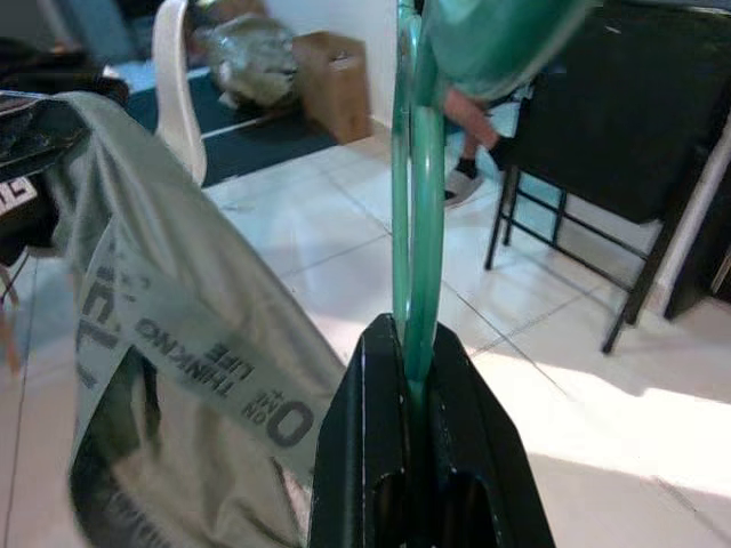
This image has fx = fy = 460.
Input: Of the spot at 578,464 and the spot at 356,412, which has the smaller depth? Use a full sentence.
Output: Of the spot at 578,464 and the spot at 356,412, the one in front from the camera's view is the spot at 356,412.
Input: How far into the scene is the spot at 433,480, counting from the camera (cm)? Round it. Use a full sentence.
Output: The scene depth at the spot at 433,480 is 7 centimetres.
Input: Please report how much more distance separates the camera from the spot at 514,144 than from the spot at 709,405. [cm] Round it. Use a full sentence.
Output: Compared with the spot at 709,405, the spot at 514,144 is farther from the lens by 17 centimetres.
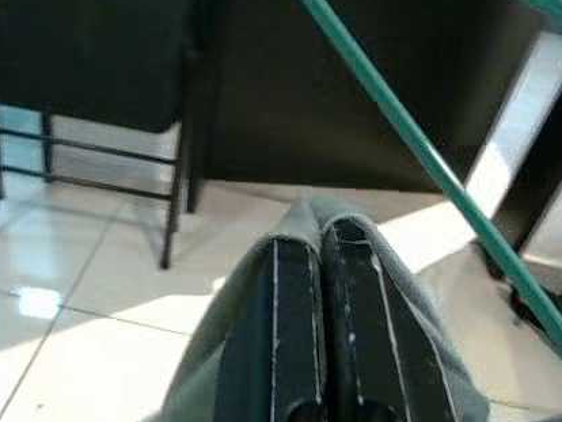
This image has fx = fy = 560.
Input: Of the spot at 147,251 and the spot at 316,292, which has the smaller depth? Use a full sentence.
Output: Of the spot at 147,251 and the spot at 316,292, the one in front from the camera's view is the spot at 316,292.
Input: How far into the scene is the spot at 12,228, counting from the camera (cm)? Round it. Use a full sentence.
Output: The scene depth at the spot at 12,228 is 119 centimetres.
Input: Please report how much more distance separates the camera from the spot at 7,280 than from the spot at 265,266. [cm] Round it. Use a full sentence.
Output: Compared with the spot at 265,266, the spot at 7,280 is farther from the lens by 100 centimetres.
